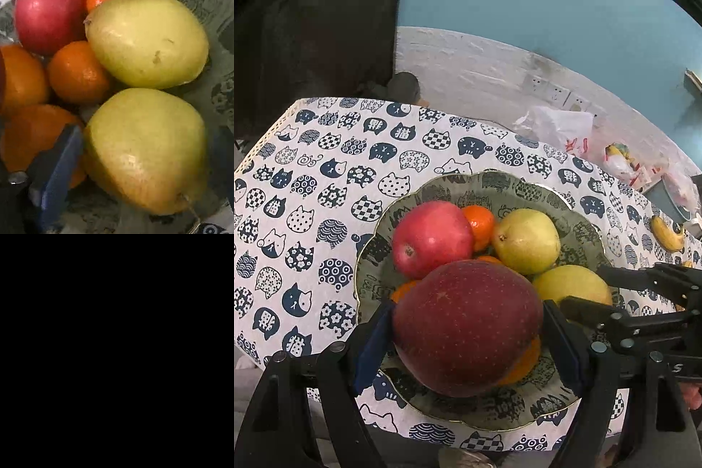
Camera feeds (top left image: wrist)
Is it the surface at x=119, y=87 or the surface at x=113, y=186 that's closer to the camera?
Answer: surface at x=113, y=186
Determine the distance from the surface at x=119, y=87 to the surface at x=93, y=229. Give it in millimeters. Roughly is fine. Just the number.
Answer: 111
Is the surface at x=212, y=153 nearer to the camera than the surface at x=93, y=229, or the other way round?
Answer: surface at x=212, y=153
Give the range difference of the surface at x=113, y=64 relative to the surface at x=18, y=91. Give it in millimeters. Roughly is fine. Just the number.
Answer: -27
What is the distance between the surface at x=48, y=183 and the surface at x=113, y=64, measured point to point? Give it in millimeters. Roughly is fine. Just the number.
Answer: 88
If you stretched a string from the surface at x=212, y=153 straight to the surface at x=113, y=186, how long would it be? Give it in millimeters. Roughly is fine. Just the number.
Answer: 48
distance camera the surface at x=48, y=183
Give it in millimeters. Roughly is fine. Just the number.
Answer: 81
